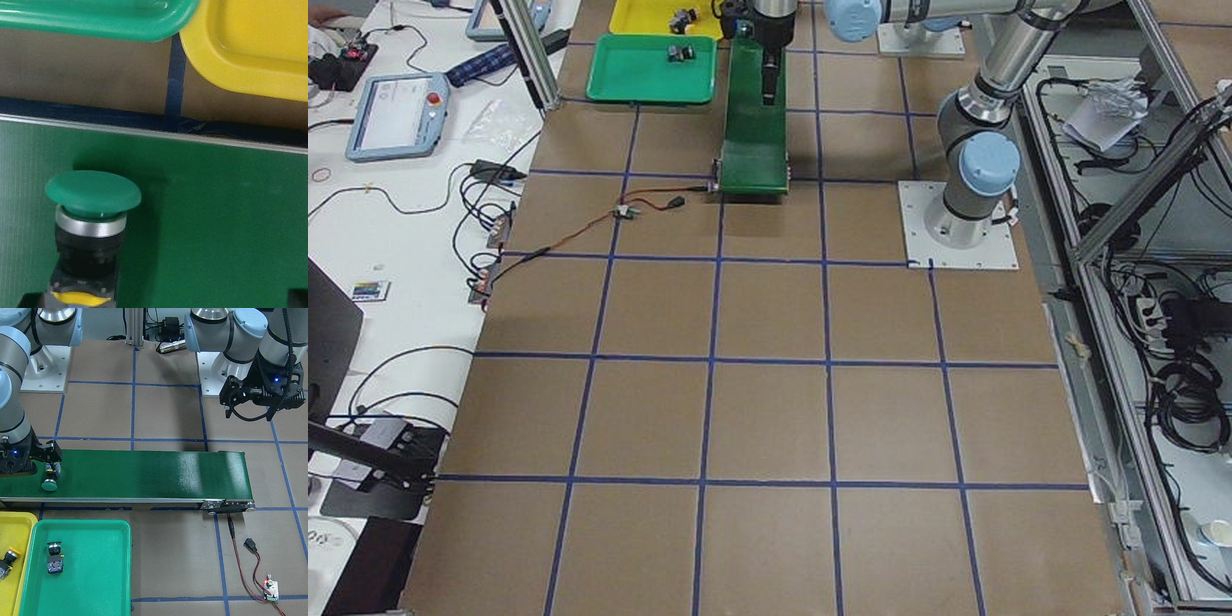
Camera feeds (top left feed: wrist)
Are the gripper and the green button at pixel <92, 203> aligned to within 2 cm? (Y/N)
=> N
